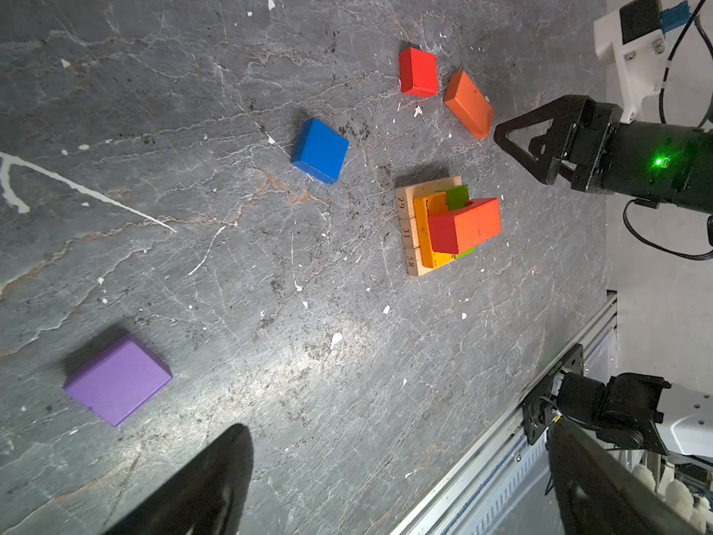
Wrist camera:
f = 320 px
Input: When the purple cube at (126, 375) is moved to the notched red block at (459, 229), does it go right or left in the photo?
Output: Right
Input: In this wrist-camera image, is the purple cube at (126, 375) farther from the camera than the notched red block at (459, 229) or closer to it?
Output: Closer
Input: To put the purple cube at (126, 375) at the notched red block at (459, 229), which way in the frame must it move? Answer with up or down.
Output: Up
